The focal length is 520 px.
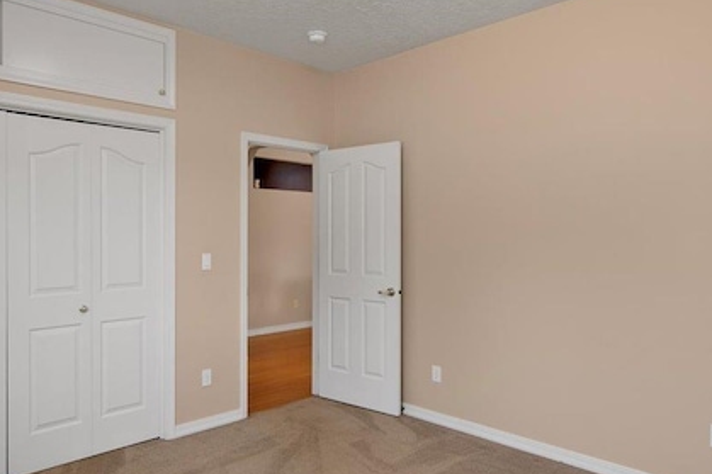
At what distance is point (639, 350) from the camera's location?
9.66 feet

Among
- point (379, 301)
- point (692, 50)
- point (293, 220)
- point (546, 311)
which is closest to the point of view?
point (692, 50)

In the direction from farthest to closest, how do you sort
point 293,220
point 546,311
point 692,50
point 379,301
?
point 293,220, point 379,301, point 546,311, point 692,50

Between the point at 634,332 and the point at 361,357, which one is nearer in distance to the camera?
the point at 634,332

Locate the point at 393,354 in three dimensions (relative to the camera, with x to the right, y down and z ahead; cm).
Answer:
(26, 87, 390)

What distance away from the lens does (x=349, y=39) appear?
145 inches

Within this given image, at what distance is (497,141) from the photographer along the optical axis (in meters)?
3.52

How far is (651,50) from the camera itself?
2906 millimetres

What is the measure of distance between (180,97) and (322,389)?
2.55m

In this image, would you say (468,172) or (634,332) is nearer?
(634,332)

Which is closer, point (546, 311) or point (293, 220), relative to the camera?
point (546, 311)

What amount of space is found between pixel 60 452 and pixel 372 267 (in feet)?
7.87

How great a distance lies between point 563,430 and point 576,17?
2.44 meters

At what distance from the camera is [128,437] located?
10.5ft

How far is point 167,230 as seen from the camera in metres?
3.37

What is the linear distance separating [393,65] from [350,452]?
2.82 metres

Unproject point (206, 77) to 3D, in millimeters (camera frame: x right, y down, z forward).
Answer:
(-1053, -1116, 3550)

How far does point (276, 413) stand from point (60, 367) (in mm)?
1598

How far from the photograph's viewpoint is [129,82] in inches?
124

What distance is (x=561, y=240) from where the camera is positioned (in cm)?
323

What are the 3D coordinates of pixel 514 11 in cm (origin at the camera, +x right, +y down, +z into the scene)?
(97, -140, 331)

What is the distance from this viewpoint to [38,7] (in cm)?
276

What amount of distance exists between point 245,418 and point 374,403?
0.98 meters
